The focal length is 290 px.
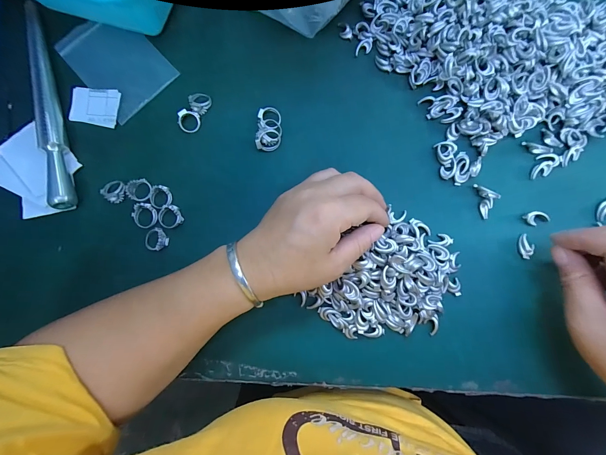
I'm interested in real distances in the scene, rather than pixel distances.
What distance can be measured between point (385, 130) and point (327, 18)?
0.387 feet

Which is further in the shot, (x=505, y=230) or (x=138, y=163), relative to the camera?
(x=138, y=163)

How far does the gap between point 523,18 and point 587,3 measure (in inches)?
2.36

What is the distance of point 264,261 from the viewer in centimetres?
19.6

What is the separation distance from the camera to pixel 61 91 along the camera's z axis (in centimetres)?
29.3

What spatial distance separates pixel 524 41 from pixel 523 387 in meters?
0.298

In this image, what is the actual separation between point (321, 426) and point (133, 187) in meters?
0.263

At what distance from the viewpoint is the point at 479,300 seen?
24.8 cm

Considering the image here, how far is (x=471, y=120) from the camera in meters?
0.260

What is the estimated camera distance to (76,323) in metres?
0.213

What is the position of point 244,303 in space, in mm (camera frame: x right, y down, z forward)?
(-43, 56, 210)

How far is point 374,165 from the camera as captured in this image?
27.6cm

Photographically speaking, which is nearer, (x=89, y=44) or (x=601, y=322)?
(x=601, y=322)

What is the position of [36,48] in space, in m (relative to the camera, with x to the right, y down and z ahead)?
(-0.276, -0.185, 0.295)

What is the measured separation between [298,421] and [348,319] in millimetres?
88

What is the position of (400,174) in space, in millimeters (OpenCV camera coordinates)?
(92, -50, 270)

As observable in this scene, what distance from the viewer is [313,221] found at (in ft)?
0.629

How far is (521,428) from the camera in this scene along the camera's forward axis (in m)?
0.338

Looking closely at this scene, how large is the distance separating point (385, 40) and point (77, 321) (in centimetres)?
36.2

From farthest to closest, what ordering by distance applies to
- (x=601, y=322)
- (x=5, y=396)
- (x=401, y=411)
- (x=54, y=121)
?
(x=54, y=121), (x=401, y=411), (x=601, y=322), (x=5, y=396)

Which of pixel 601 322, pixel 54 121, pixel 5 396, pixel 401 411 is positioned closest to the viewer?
pixel 5 396

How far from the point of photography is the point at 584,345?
190 mm
